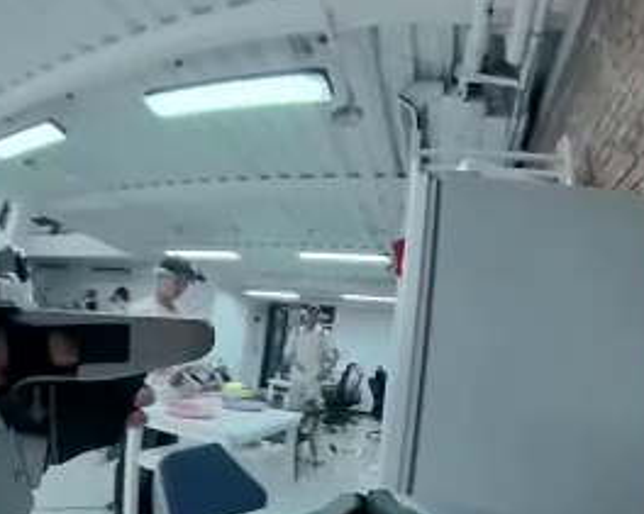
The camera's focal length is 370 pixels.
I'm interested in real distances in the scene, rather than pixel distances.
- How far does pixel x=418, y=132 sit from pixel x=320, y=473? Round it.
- 301 cm.
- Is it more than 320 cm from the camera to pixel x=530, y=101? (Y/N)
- N.
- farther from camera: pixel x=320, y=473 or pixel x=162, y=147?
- Pixel x=162, y=147.
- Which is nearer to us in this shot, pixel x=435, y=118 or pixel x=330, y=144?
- Pixel x=435, y=118.
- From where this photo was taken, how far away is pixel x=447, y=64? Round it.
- 219 cm.
